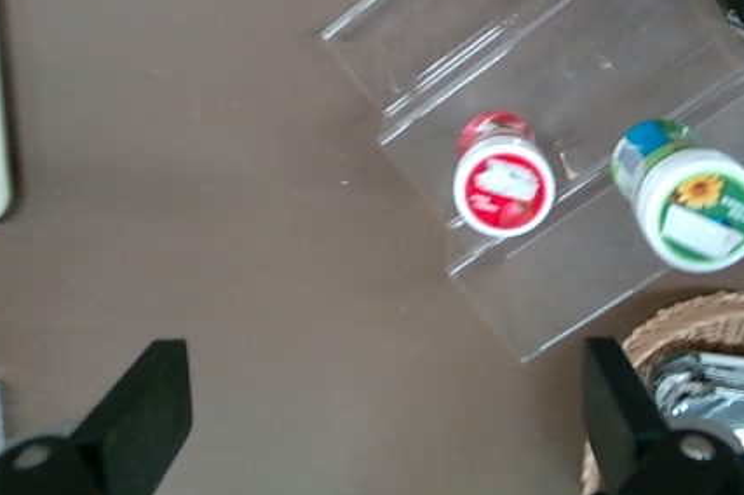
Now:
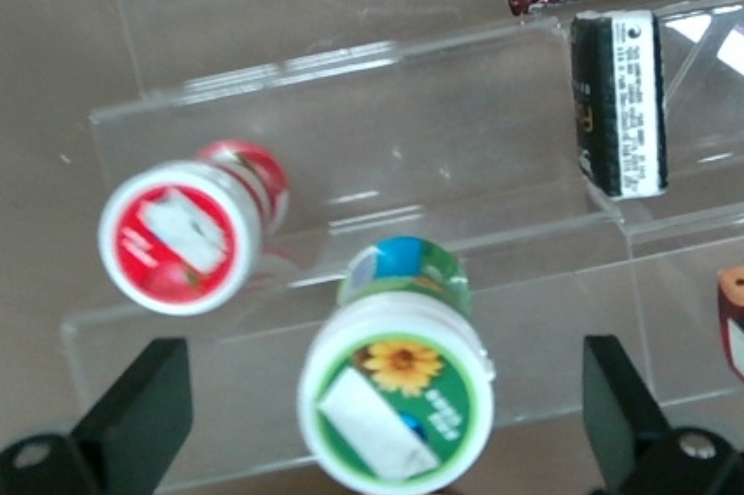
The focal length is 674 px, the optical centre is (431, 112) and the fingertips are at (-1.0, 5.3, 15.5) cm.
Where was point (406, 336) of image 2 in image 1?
[695, 175]
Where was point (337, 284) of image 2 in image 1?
[607, 176]
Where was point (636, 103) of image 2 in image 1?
out of view
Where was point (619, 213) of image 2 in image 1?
out of view
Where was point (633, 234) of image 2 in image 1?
out of view
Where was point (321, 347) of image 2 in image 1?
[647, 203]
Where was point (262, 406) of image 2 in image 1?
[591, 269]
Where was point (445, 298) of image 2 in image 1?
[699, 145]
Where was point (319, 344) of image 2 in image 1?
[645, 202]
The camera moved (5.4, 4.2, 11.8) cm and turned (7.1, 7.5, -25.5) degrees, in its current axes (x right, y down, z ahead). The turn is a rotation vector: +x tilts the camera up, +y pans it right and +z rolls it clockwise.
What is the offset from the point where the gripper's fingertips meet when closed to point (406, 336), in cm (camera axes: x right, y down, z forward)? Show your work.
In image 1: (695, 175)
Lens distortion: small
With the camera's turn undone = (695, 175) rotated by (-7.1, -7.5, 25.5) degrees = (537, 343)
Shift in x = 537 − 406 = 131 px
Pixels from centre = 537 − 431 = 106 px
Depth = (focal length × move right − pixels from centre × move ahead) / shift = (674 × 5.4 − 106 × 11.8) / 131 = (3639.6 − 1250.8) / 131 = 2388.8 / 131 = 18.2 cm
Right of the camera = (x − centre x) × depth / focal length = (406 − 431) × 18.2 / 674 = -0.7 cm
Down from the camera = (y − centre y) × depth / focal length = (336 − 112) × 18.2 / 674 = 6.0 cm
Offset = (right, down, depth) − fingertips = (-0.7, 6.0, 18.2) − (-1.0, 5.3, 15.5) = (0.3, 0.7, 2.7) cm
Between the fingers? no
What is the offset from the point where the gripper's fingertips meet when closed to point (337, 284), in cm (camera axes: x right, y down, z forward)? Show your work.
In image 1: (607, 176)
Lens distortion: small
With the camera's turn undone = (607, 176) rotated by (-7.1, -7.5, 25.5) degrees = (459, 308)
Shift in x = 459 − 337 = 122 px
Pixels from centre = 459 − 431 = 28 px
Depth = (focal length × move right − pixels from centre × move ahead) / shift = (674 × 5.4 − 28 × 11.8) / 122 = (3639.6 − 330.4) / 122 = 3309.2 / 122 = 27.1 cm
Right of the camera = (x − centre x) × depth / focal length = (337 − 431) × 27.1 / 674 = -3.8 cm
Down from the camera = (y − centre y) × depth / focal length = (284 − 112) × 27.1 / 674 = 6.9 cm
Offset = (right, down, depth) − fingertips = (-3.8, 6.9, 27.1) − (-1.0, 5.3, 15.5) = (-2.8, 1.6, 11.6) cm
Between the fingers? no
